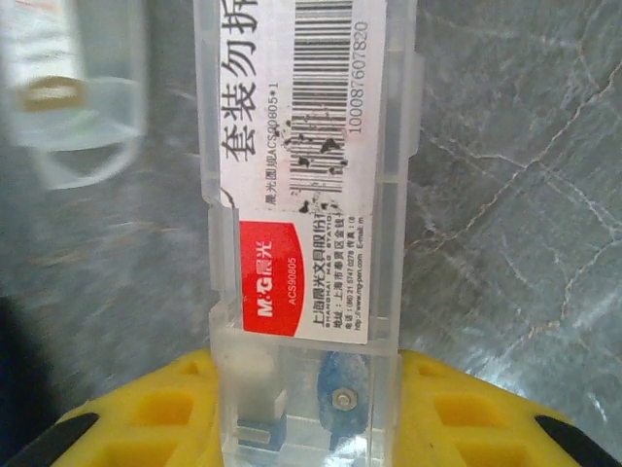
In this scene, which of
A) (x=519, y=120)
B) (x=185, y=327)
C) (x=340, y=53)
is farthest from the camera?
(x=185, y=327)

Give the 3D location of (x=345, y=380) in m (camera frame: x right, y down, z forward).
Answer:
(0.006, 0.030, 0.076)

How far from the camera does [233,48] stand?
67mm

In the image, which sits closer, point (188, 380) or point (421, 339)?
point (188, 380)

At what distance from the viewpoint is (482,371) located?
110mm

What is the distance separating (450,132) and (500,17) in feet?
0.100

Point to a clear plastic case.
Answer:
(306, 195)

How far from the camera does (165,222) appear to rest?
0.128m

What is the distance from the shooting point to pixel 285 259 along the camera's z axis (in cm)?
7.2

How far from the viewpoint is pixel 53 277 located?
14.5 centimetres

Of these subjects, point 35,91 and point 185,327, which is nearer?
point 35,91

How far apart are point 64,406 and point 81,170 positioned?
0.100 metres

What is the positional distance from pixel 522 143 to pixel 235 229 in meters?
0.078

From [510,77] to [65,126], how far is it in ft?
0.415

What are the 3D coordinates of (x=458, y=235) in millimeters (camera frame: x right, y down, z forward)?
(40, 2, 106)

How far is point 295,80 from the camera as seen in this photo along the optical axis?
2.59 inches

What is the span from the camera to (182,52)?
0.117 meters

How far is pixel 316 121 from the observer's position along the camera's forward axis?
66mm
